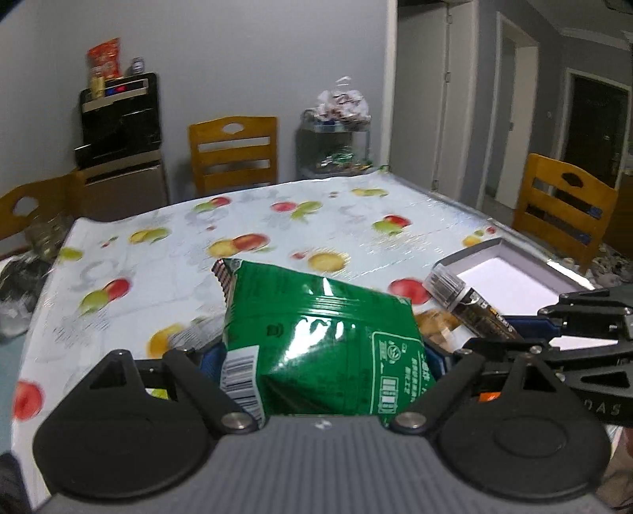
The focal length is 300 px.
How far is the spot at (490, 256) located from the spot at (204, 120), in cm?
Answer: 136.5 centimetres
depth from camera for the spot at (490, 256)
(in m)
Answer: 0.437 metres
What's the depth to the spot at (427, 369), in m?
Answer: 0.104 metres
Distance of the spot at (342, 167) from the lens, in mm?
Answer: 1506 millimetres
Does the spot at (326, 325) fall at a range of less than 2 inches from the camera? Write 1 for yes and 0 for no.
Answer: 0
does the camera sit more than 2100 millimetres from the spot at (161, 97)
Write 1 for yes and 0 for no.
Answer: 0
